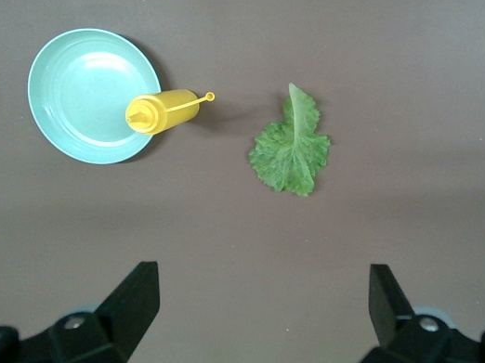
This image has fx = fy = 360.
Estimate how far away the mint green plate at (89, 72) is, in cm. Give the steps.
Physical size ≈ 19.8 cm
Edge pixels: (79, 160), (104, 30)
Size in the image = sqrt((104 - 79)^2 + (160 - 30)^2) = 132 px
Distance from the camera = focal length * physical size / size in the image = 360 * 19.8 / 132 = 54.0 cm
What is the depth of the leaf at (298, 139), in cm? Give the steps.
Physical size ≈ 14.0 cm
Edge pixels: (270, 186), (317, 110)
Size in the image = sqrt((317 - 270)^2 + (186 - 110)^2) = 89 px
Distance from the camera = focal length * physical size / size in the image = 360 * 14.0 / 89 = 56.6 cm
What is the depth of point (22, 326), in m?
0.63
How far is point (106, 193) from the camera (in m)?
0.58
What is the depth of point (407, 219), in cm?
58.0
